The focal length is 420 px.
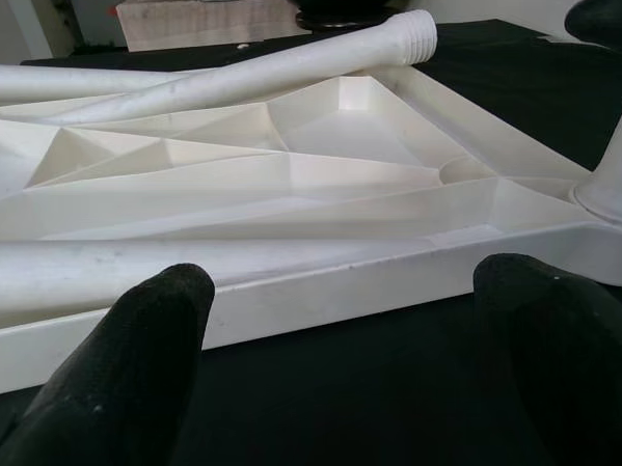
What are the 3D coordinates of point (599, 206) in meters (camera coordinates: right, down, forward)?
(0.128, -0.012, 0.184)

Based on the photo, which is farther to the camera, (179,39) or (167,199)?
(179,39)

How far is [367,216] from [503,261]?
4.71 inches

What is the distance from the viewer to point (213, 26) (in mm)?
1080

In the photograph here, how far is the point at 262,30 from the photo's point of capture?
3.617ft

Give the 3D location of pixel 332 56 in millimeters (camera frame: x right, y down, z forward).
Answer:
(19, -149, 356)

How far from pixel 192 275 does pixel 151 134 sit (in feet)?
0.89

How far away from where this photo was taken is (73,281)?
162 mm

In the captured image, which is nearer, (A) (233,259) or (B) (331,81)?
(A) (233,259)

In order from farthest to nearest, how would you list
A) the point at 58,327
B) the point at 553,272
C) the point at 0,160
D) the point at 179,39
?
the point at 179,39
the point at 0,160
the point at 58,327
the point at 553,272

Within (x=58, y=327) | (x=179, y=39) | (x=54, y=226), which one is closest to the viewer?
(x=58, y=327)

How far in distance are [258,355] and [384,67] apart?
1.021 feet

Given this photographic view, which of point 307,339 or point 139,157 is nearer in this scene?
point 307,339

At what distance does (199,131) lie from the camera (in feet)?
1.10

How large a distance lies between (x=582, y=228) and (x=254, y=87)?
0.26 metres

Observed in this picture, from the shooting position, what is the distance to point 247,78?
0.34 meters

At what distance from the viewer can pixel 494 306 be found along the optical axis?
9.0 centimetres

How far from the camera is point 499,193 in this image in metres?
0.22

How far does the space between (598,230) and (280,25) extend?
1089 mm

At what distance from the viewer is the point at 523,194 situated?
207 millimetres

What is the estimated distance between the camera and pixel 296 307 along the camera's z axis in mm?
167

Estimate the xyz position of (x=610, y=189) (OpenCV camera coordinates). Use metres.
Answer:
(0.133, -0.019, 0.184)

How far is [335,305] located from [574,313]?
0.11 meters
